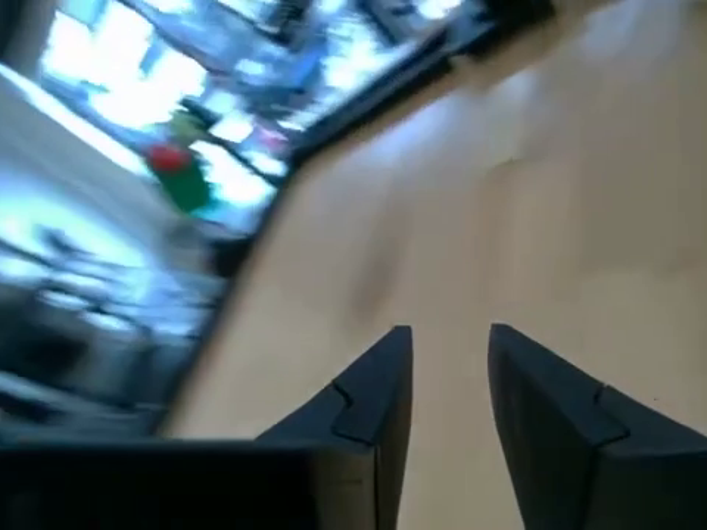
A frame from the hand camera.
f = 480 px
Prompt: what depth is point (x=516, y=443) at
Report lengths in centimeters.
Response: ~8.0 cm

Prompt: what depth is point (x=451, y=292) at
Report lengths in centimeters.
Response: ~30.2 cm

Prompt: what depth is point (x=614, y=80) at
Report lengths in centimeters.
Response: ~29.8 cm

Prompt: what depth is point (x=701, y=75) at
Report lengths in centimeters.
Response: ~24.2 cm

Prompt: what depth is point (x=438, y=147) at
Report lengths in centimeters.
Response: ~44.0 cm

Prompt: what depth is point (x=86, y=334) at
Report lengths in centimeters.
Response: ~285.8 cm

